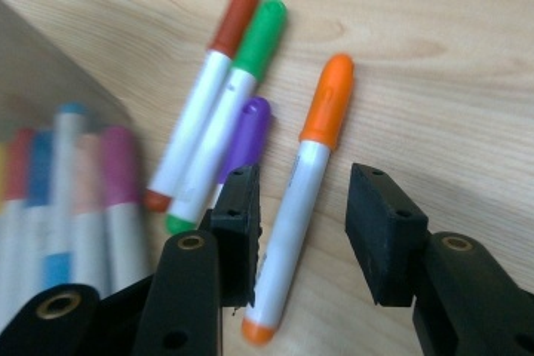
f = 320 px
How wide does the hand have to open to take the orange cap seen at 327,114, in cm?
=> Close to 1.6 cm.
